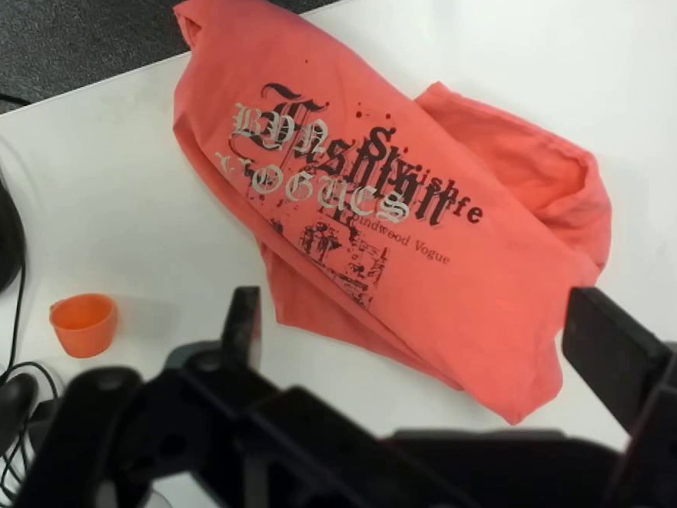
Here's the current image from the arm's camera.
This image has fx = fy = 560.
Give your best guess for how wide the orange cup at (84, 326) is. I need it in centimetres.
Best guess: 5.9 cm.
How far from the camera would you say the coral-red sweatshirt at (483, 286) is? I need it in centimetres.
Close to 45.8 cm.
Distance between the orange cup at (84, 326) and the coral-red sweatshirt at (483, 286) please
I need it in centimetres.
Estimated: 36.8 cm.
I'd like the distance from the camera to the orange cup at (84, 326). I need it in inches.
Maybe 21.3 in.
